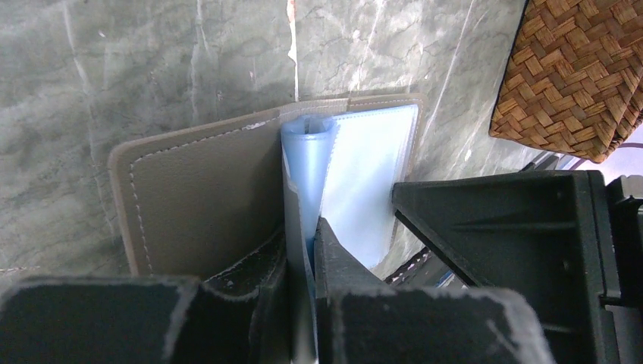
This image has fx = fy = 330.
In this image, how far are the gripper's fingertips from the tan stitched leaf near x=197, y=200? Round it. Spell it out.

two inches

